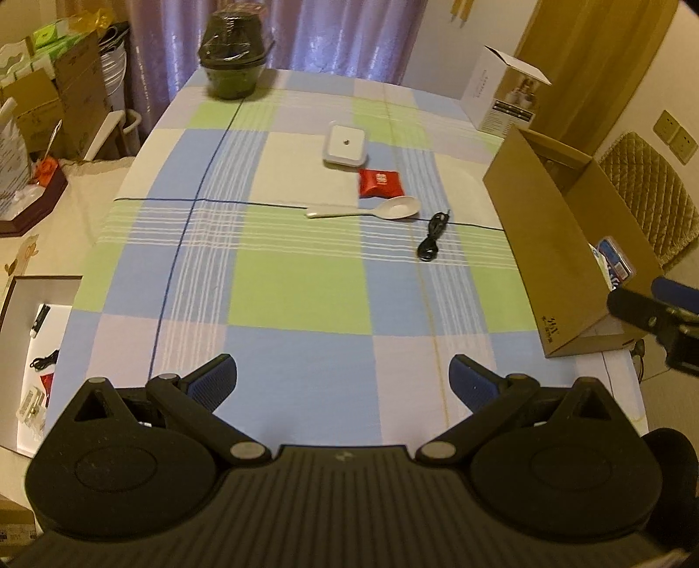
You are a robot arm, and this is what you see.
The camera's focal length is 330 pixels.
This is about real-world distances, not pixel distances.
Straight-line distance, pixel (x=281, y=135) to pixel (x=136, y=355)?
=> 39.5 centimetres.
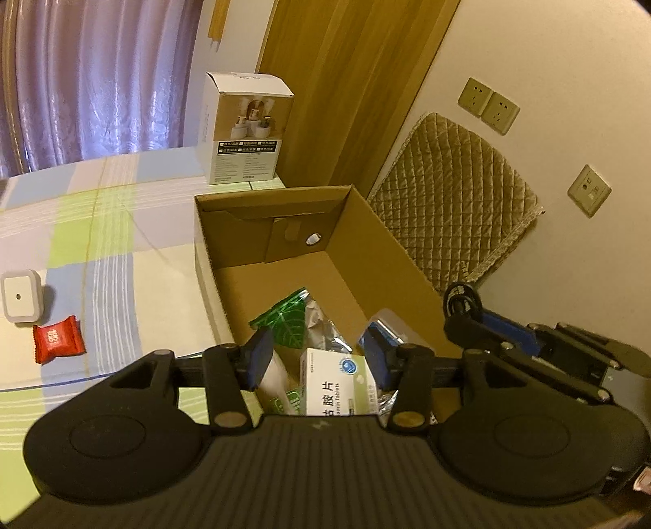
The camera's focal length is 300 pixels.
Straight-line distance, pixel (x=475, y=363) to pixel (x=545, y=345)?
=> 10.7 centimetres.
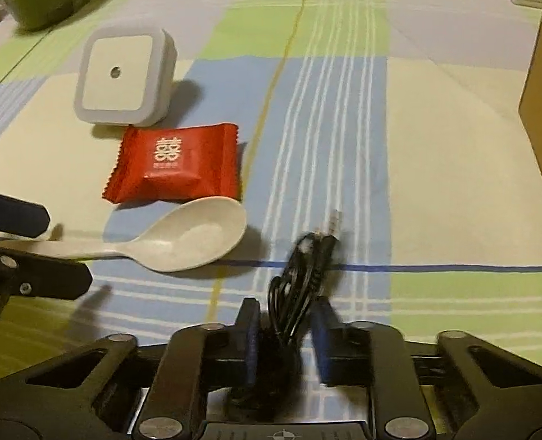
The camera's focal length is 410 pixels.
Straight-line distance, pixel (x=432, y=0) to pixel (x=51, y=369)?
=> 41.3 centimetres.
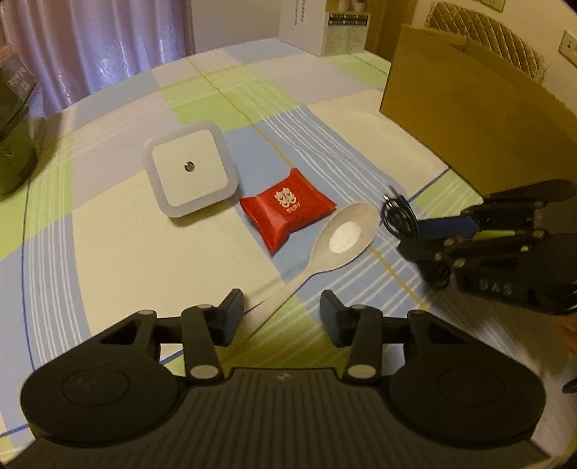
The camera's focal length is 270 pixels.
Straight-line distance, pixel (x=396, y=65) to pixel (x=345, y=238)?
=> 22.6 centimetres.
